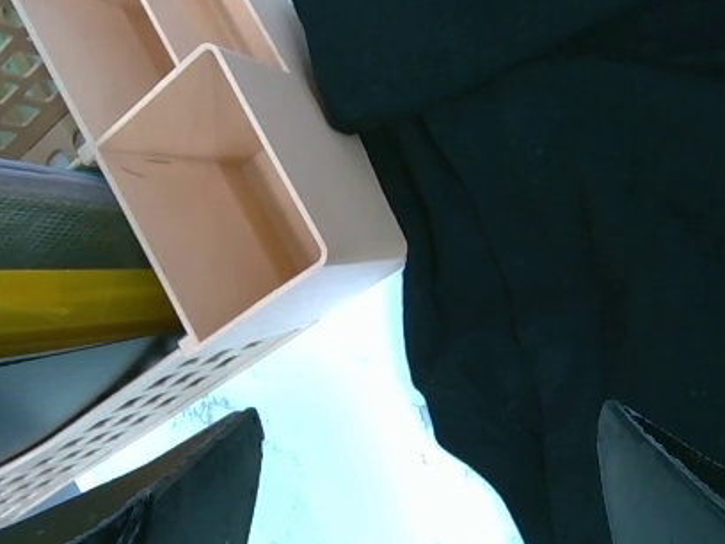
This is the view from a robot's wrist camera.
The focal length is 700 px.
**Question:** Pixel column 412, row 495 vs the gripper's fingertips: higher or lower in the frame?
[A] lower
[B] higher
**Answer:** A

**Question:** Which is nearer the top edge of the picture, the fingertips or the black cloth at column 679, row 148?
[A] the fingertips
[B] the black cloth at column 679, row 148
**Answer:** B

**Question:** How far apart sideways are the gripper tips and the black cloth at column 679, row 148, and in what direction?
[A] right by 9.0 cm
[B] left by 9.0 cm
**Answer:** A

